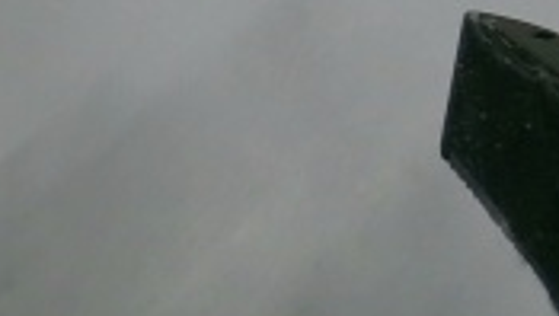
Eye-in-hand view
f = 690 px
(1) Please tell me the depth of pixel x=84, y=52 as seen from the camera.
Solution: 5.3 in
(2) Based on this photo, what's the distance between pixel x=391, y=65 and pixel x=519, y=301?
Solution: 2.0 in
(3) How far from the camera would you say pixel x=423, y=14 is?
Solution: 6.1 in
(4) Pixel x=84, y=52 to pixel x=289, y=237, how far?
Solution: 2.1 in
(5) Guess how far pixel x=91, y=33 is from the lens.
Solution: 5.3 in
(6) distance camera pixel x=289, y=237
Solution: 5.3 in
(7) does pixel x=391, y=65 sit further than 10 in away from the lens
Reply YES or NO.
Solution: NO
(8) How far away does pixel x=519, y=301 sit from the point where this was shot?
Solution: 5.6 in
